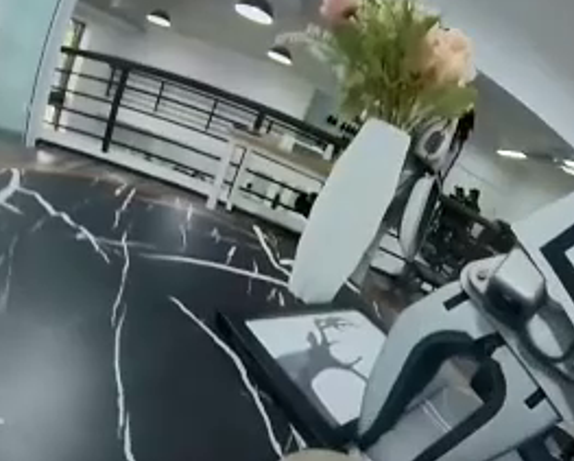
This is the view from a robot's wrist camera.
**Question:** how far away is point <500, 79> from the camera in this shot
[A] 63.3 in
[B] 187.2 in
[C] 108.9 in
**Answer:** C

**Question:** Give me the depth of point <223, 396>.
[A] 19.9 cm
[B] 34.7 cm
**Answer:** A

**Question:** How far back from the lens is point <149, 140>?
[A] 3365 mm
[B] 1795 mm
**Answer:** A

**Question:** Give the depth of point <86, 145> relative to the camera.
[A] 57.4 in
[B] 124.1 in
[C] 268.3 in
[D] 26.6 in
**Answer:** B

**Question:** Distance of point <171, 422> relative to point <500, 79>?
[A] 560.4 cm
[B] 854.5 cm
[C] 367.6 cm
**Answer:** C

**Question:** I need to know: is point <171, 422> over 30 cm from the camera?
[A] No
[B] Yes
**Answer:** A

